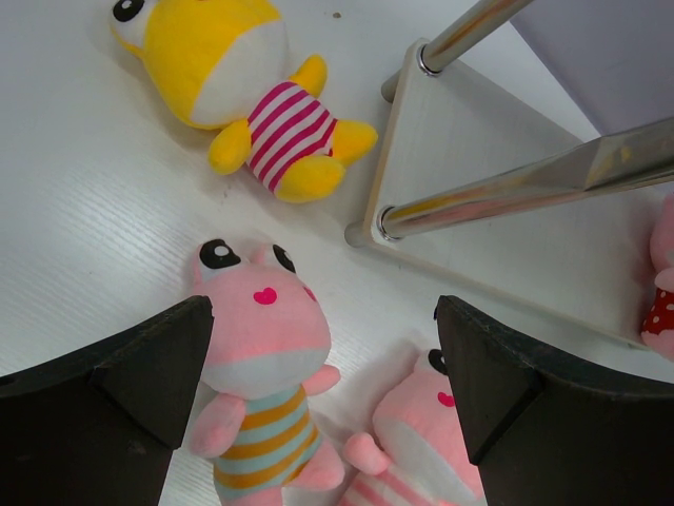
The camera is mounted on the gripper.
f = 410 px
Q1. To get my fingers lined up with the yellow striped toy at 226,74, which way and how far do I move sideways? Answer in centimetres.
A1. left 7 centimetres

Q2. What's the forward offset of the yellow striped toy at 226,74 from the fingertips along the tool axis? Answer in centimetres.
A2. 19 centimetres

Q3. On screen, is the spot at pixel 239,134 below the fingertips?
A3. no

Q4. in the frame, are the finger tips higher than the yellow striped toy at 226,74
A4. no

